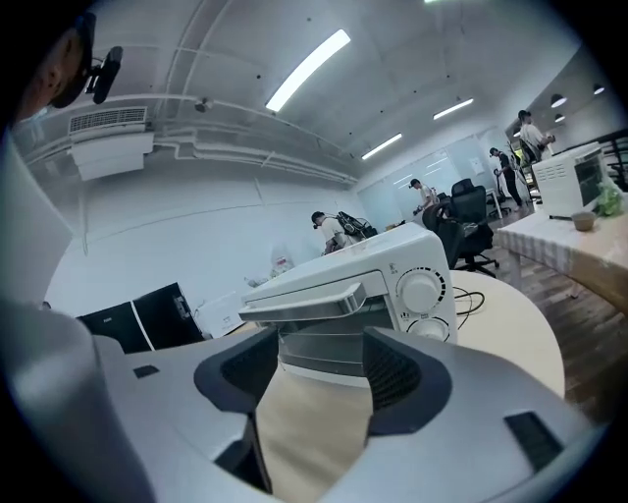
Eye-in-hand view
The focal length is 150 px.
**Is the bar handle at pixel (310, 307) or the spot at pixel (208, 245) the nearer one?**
the bar handle at pixel (310, 307)

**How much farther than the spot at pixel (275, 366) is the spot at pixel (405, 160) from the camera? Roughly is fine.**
14 ft

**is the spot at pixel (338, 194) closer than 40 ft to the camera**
yes

